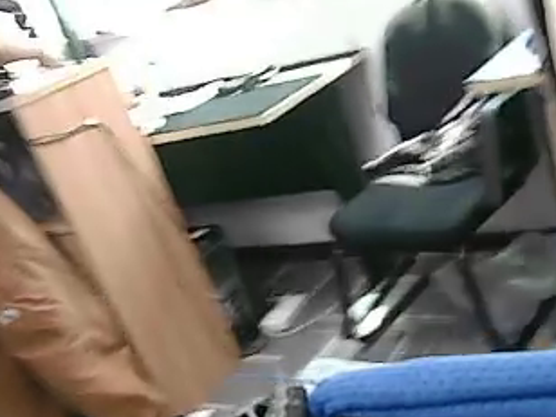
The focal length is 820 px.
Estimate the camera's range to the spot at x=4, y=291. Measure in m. 1.79
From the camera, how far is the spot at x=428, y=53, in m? 2.16
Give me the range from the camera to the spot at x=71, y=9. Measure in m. 2.82
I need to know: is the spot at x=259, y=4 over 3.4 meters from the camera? No
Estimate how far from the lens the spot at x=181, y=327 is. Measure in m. 2.23
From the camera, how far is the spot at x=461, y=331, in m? 2.17
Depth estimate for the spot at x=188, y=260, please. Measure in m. 2.26
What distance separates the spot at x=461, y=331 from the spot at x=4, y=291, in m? 1.15
